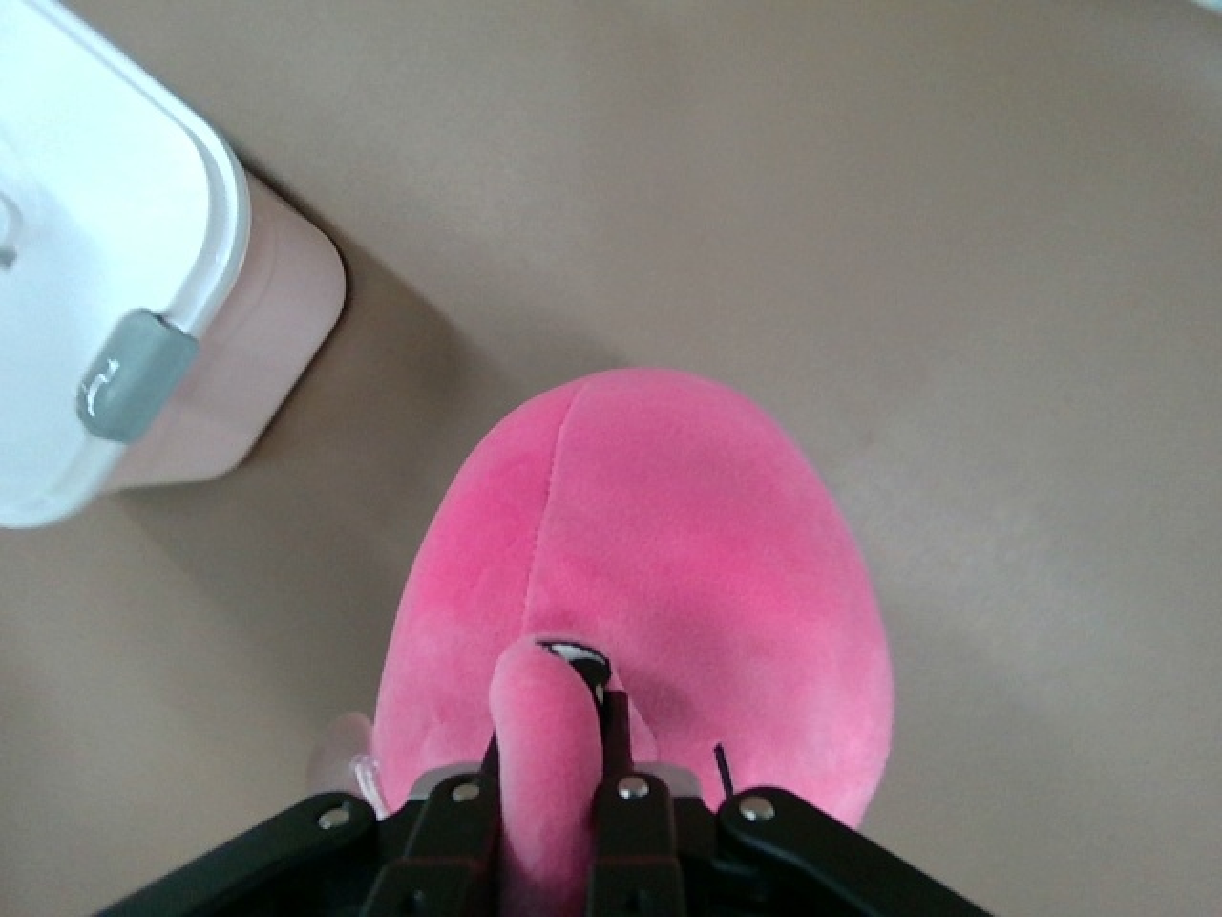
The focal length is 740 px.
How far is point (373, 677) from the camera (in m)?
0.478
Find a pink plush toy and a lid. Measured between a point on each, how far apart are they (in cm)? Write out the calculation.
Pink plush toy: pixel (638, 520), depth ≈ 18.6 cm
Lid: pixel (125, 205), depth ≈ 36.1 cm
Gap across the image ≈ 28.6 cm
Depth gap = 36.1 − 18.6 = 17.5 cm
Total distance = √(gap across the image² + depth gap²) = √(28.6² + 17.5²) = 33.5 cm
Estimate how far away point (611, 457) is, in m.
0.195
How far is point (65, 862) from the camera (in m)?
0.531
